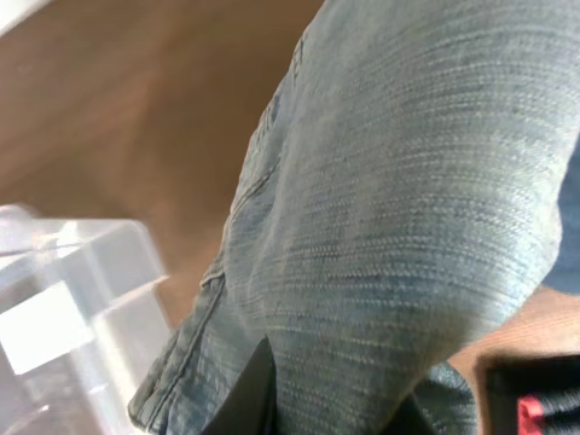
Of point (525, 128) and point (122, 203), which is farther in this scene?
point (122, 203)

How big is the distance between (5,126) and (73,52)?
0.391ft

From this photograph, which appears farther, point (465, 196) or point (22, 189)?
point (22, 189)

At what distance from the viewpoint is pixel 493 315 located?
2.60 inches

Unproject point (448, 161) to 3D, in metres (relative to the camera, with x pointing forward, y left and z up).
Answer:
(0.070, -0.029, 0.010)

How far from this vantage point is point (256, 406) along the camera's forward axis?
0.06 metres

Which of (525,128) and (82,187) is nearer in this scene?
(525,128)

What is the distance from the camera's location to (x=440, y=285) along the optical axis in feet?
0.21

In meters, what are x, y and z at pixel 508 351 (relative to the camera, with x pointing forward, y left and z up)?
(0.306, -0.173, -0.106)

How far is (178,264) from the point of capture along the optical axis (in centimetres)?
38.6

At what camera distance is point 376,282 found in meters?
0.07

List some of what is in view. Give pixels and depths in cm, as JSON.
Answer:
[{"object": "denim", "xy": [423, 207], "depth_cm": 7.0}]

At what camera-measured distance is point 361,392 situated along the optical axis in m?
0.06

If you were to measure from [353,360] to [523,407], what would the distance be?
0.28 metres

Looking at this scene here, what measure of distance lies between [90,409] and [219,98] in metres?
0.36

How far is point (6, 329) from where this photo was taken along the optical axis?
0.45 m

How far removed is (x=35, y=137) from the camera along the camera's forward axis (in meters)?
0.42

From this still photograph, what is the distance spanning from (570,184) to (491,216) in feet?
0.75
